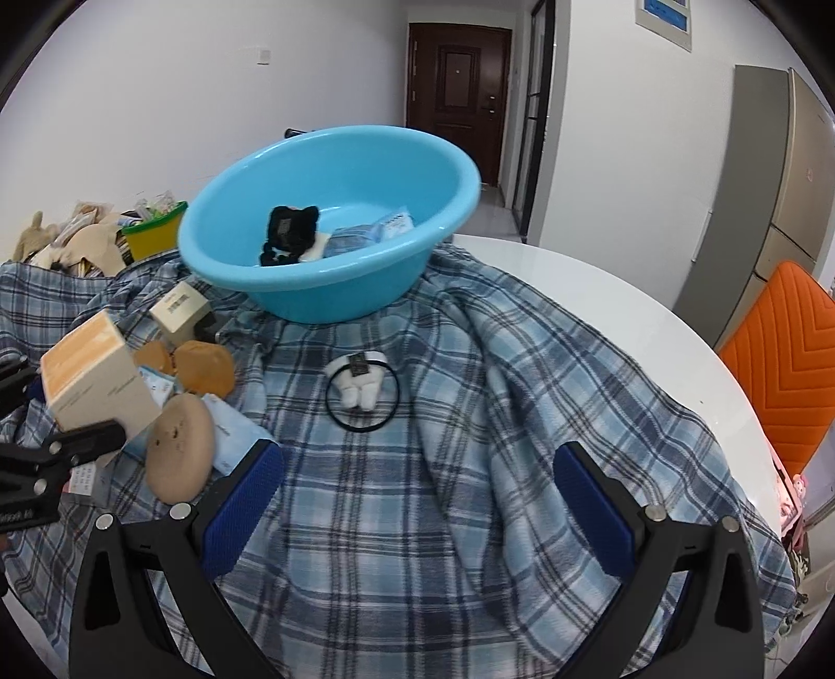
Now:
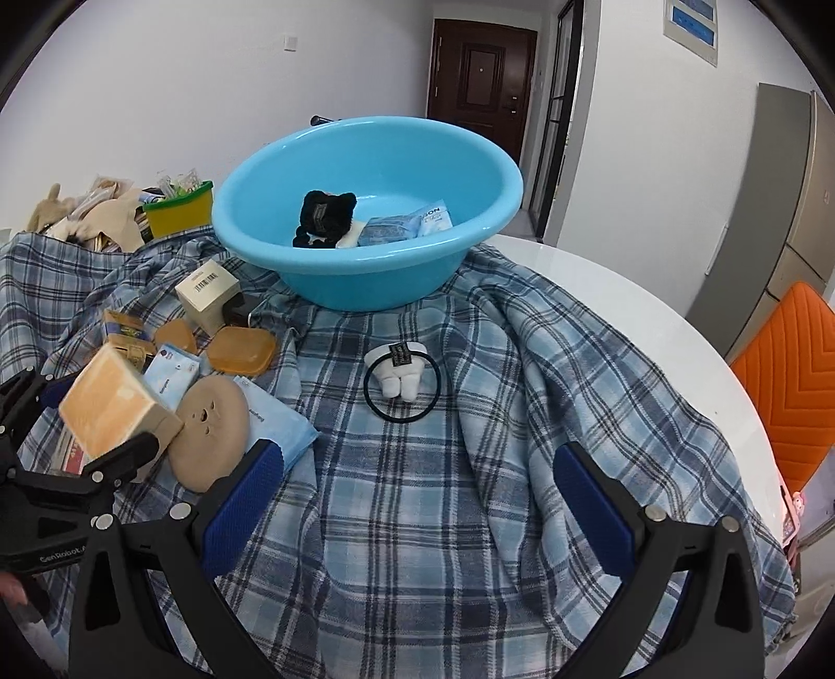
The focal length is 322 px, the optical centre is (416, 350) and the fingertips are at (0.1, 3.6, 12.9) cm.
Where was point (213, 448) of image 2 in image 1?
[183, 464]
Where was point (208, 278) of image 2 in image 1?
[180, 299]
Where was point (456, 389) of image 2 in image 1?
[414, 396]
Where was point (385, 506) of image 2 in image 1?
[346, 515]
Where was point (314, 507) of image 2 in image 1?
[277, 517]
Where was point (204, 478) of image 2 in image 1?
[177, 492]
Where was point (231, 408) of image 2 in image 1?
[198, 425]
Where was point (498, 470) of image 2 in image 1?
[457, 476]
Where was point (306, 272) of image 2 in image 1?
[268, 290]
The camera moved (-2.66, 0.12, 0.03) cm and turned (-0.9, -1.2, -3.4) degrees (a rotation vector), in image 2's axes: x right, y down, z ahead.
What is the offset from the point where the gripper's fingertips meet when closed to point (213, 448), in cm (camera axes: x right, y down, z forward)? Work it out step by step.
Same point in image 1: (183, 464)
Lens distortion: too large to triangulate
Depth by eye ≈ 16.2 cm
Right of the camera ≈ -12.5 cm
Down from the camera ≈ 6.0 cm
Offset = (right, down, depth) − fingertips = (-12.5, 6.0, 16.2) − (0.1, 3.6, 12.9) = (-12.6, 2.4, 3.3) cm
Between the fingers? no
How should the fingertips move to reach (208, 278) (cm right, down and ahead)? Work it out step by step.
Same point in image 1: (180, 299)
Lens distortion: too large to triangulate
Depth by eye ≈ 25.9 cm
Right of the camera ≈ -20.2 cm
Down from the camera ≈ -7.0 cm
Offset = (right, down, depth) − fingertips = (-20.2, -7.0, 25.9) − (0.1, 3.6, 12.9) = (-20.3, -10.6, 13.0) cm
Between the fingers? no
